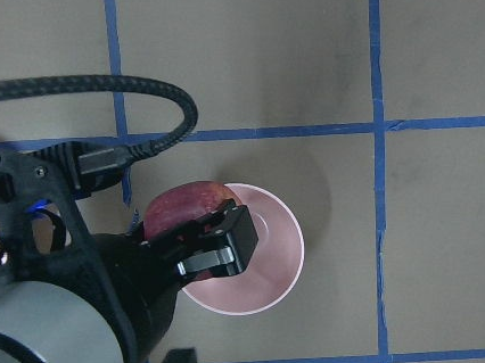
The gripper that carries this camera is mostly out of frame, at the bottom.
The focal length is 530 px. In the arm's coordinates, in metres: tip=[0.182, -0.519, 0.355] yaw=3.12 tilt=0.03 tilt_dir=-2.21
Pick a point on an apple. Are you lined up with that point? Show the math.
Apple: at (189, 200)
Where the gripper would land: (323, 194)
Offset right in the picture ≈ -0.089 m
Offset up in the picture ≈ 0.023 m
Picture right, in the arm's axes = (cos(yaw), sin(yaw)) = (cos(3.12), sin(3.12)) = (-1.000, 0.022)
Picture up, in the arm's axes = (-sin(yaw), cos(yaw)) = (-0.022, -1.000)
Move = offset right × picture right + offset up × picture up = -0.089 × (-1.000, 0.022) + 0.023 × (-0.022, -1.000) = (0.088, -0.025) m
Goal = tip + move = (0.182, -0.519) + (0.088, -0.025) = (0.270, -0.544) m
Distance to move = √(0.088² + (-0.025)²) = 0.091 m
Lined up (within 0.02 m)? 0.091 ≥ 0.02, so no
